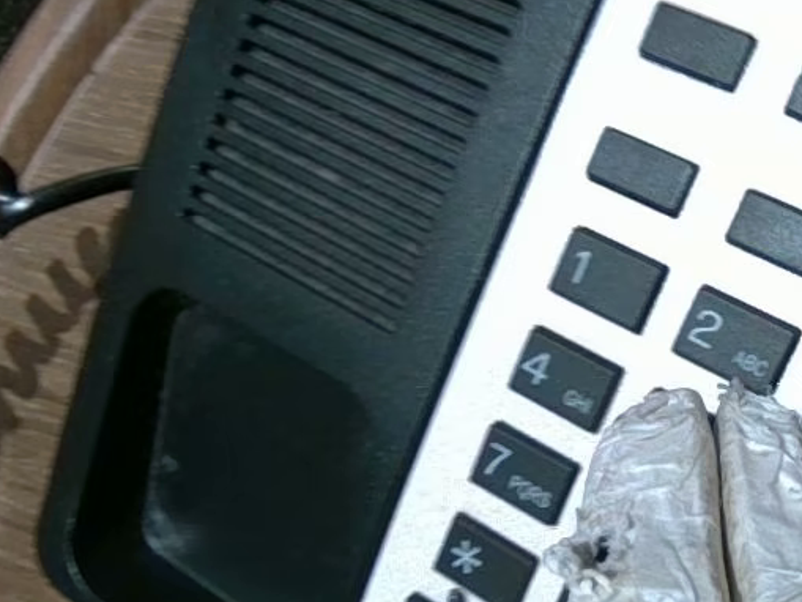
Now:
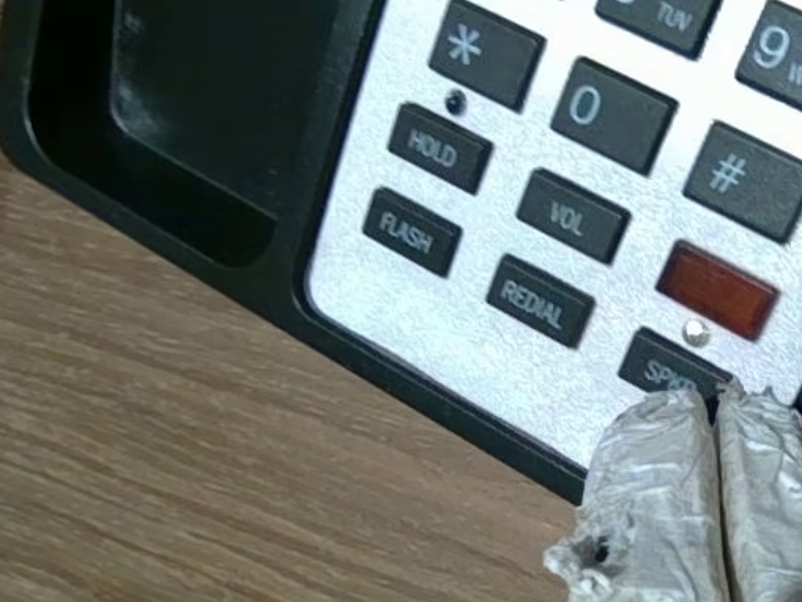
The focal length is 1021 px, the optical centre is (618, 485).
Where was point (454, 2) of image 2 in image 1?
[459, 517]
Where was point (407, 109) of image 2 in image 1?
[414, 599]
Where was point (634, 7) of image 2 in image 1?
hidden
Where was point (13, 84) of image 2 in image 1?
[57, 515]
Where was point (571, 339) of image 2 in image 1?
out of view
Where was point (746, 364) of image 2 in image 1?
out of view
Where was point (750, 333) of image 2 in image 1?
out of view
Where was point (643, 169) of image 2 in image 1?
out of view
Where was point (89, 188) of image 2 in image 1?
out of view
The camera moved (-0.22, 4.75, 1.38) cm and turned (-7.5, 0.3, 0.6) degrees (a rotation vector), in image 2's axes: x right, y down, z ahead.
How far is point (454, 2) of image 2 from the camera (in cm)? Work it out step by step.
Same point in image 1: (459, 517)
Lens distortion: small
With the camera's turn undone = (459, 517) rotated by (7.5, -0.3, -0.6) degrees = (452, 385)
Disparity in y = 385 - 2 = 383 px
Pixels from centre = 385 - 485 = -100 px
Depth = (focal length × move down - pixels from centre × move ahead) / disparity = (1021 × 4.75 - (-100) × 1.38) / 383 = (4849.75 - (-138)) / 383 = 4987.75 / 383 = 13.0 cm
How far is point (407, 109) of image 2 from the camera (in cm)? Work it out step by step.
Same point in image 1: (414, 599)
Lens distortion: small
With the camera's turn undone = (414, 599) rotated by (7.5, -0.3, -0.6) degrees = (410, 467)
Disparity in y = 467 - 109 = 358 px
Pixels from centre = 467 - 485 = -18 px
Depth = (focal length × move down - pixels from centre × move ahead) / disparity = (1021 × 4.75 - (-18) × 1.38) / 358 = (4849.75 - (-24.84)) / 358 = 4874.59 / 358 = 13.6 cm
